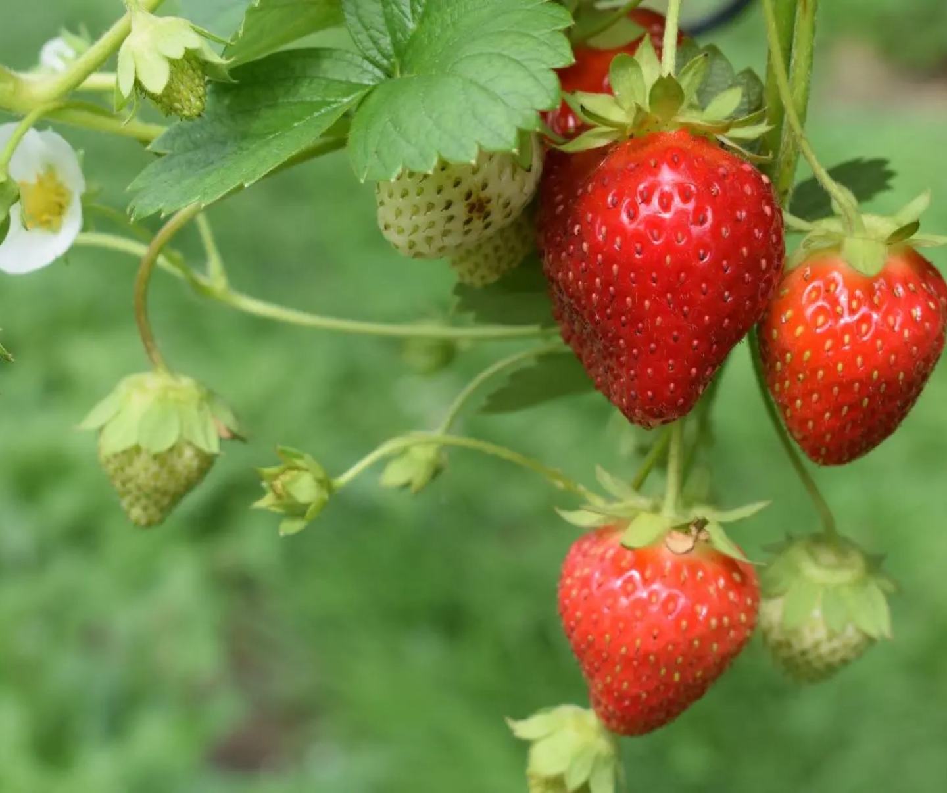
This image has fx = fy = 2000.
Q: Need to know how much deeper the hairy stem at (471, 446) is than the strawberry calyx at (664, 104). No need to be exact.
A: ~5 cm.
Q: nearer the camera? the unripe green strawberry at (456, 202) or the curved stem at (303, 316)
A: The unripe green strawberry.
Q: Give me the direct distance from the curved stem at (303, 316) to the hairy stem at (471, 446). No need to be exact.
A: ~4 cm.
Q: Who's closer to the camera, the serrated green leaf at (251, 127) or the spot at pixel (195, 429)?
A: The serrated green leaf at (251, 127).
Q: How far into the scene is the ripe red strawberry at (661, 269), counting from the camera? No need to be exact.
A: ~28 cm.
